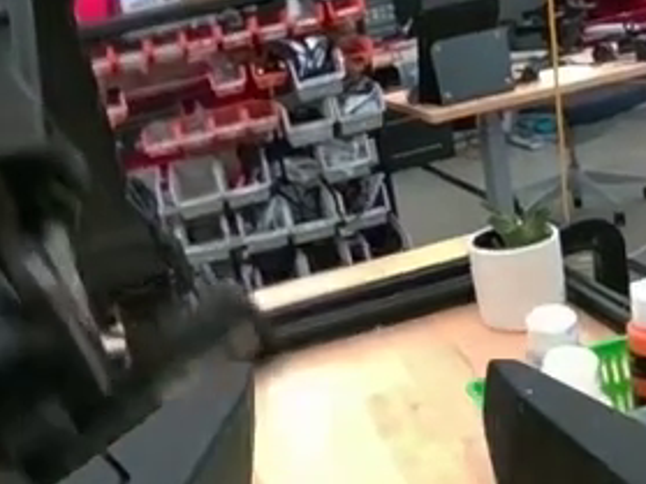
point 98,123 distance from viewpoint: 60 centimeters
extra camera distance point 443,418 compared to point 554,383: 43 centimeters
farther item, point 494,297 vs point 260,54: point 260,54
depth to point 383,135: 250 centimeters
point 299,246 distance from lens: 232 centimeters
true distance point 443,418 to point 299,246: 180 centimeters
point 494,297 / point 383,135 distance: 192 centimeters
